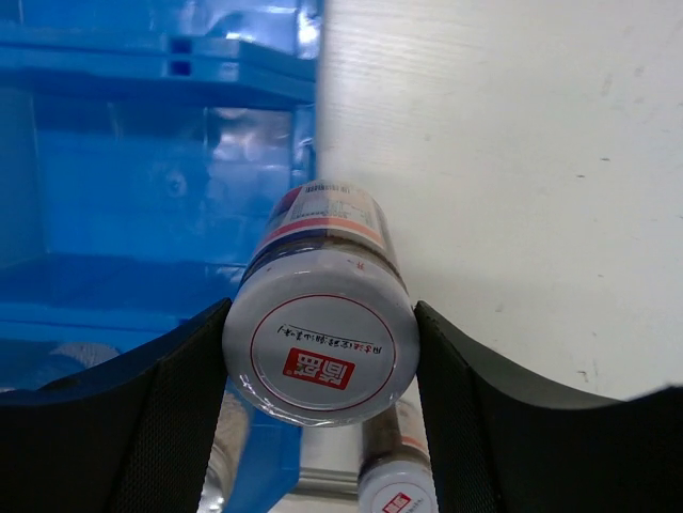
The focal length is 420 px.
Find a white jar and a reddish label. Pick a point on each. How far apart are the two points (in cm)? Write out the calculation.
White jar: at (321, 346), depth ≈ 12.7 cm
Reddish label: at (306, 366), depth ≈ 13.0 cm
Difference in the image plane ≈ 0.8 cm
Depth difference = 13.0 - 12.7 = 0.3 cm
Distance = √(difference in the image plane² + depth difference²) = √(0.8² + 0.3²) = 0.9 cm
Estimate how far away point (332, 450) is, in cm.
39.7
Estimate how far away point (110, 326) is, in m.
0.246
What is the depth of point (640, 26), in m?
0.306
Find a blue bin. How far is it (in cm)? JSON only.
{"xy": [157, 128], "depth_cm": 32.3}
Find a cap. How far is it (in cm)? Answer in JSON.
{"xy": [397, 486], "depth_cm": 29.2}
